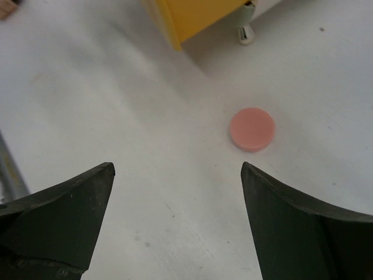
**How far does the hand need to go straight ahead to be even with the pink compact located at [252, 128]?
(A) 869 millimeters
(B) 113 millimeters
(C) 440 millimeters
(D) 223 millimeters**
B

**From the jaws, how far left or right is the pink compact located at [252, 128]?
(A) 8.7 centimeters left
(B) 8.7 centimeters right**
B

